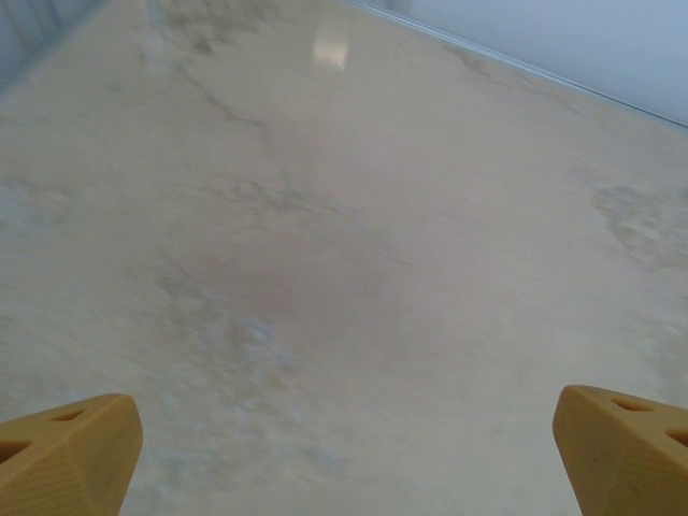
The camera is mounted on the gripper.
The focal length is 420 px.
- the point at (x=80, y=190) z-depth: 26.4 centimeters.
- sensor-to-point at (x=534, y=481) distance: 23.5 centimeters.
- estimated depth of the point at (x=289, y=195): 29.5 centimeters.
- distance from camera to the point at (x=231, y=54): 35.3 centimeters.
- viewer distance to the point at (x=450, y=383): 25.3 centimeters.
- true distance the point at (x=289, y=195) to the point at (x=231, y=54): 15.2 centimeters.
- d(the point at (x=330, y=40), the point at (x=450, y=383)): 32.0 centimeters.
